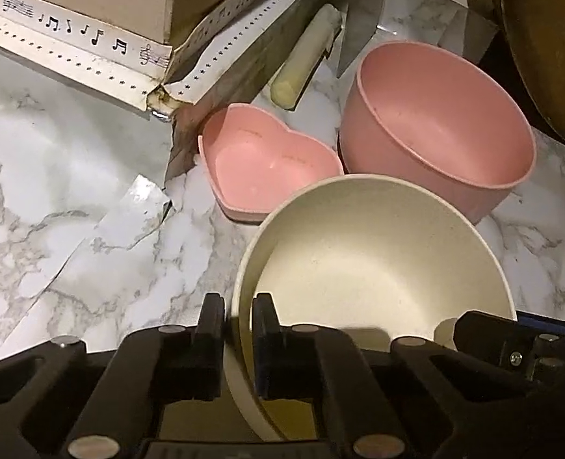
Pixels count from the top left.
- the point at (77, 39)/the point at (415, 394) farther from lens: the point at (77, 39)
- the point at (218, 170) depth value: 250mm
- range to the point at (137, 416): 69mm
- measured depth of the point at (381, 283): 205mm
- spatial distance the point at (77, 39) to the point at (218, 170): 97mm
